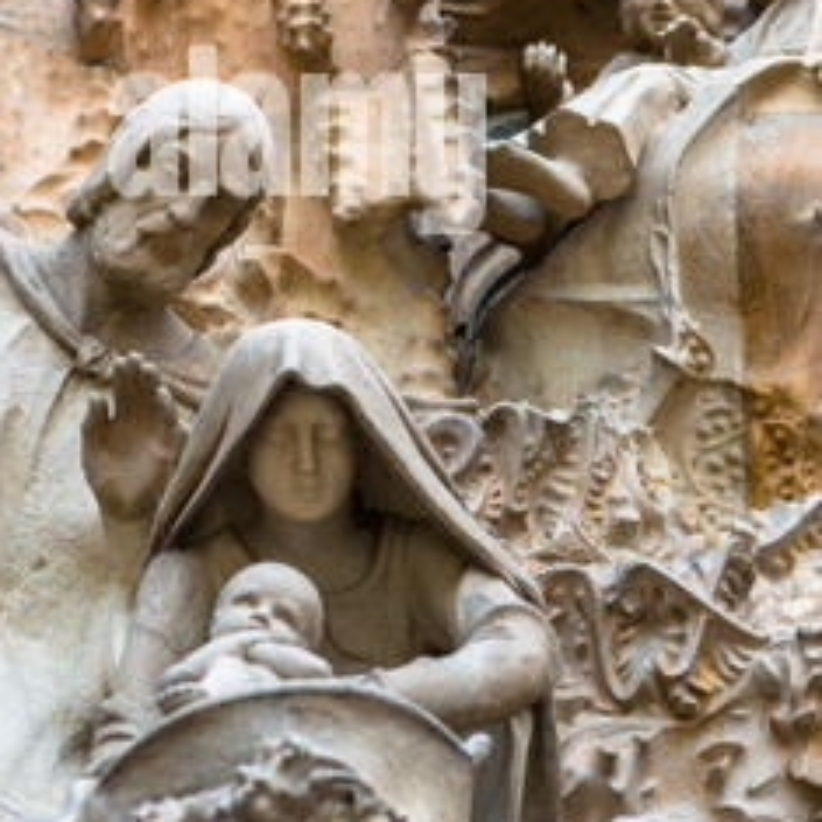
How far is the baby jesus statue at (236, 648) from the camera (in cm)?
492.2
